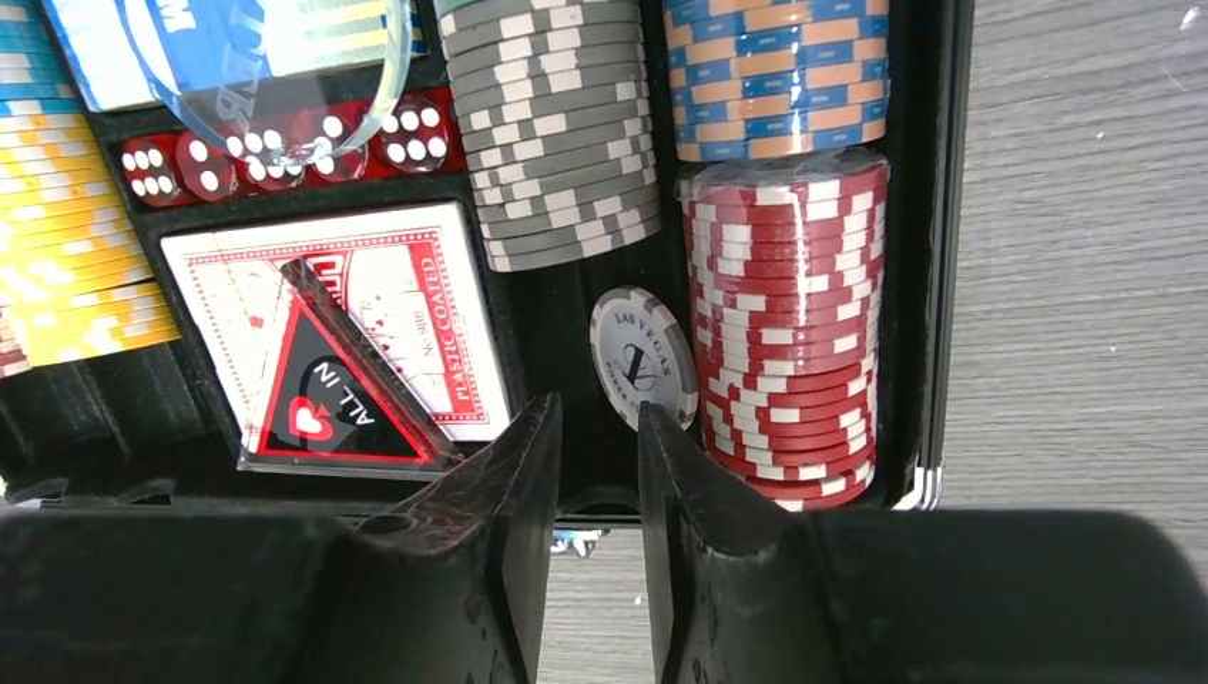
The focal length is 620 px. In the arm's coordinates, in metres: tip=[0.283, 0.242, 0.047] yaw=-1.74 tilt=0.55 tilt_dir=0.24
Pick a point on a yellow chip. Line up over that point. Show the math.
Yellow chip: at (51, 136)
Going straight down, the gripper lands at: (600, 402)
Error right in the image: about -0.135 m
Error up in the image: about 0.062 m
Image right, in the arm's axes = (cos(yaw), sin(yaw)) = (cos(-1.74), sin(-1.74)) = (-0.168, -0.986)
Image up, in the arm's axes = (-sin(yaw), cos(yaw)) = (0.986, -0.168)
Move = error right * image right + error up * image up = -0.135 * (-0.168, -0.986) + 0.062 * (0.986, -0.168) = (0.084, 0.123) m
Target = tip + move = (0.283, 0.242) + (0.084, 0.123) = (0.367, 0.365) m
Length of the move = sqrt(0.084^2 + 0.123^2) = 0.149 m
Lined up before the move (within 0.02 m)? 0.149 >= 0.02, so no
